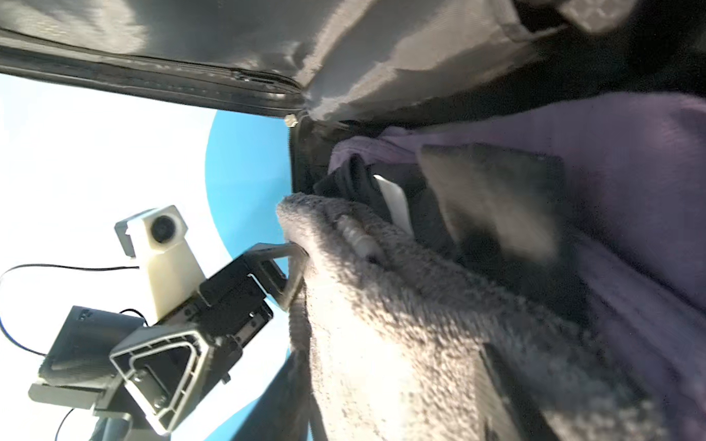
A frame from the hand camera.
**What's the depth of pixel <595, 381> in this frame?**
74 millimeters.

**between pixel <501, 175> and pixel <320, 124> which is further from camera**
Pixel <320, 124>.

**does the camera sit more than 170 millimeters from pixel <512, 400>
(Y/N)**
N.

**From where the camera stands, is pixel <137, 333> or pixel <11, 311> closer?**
Pixel <137, 333>.

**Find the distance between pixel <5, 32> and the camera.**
259 millimeters.

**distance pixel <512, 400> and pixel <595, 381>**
18 millimeters.

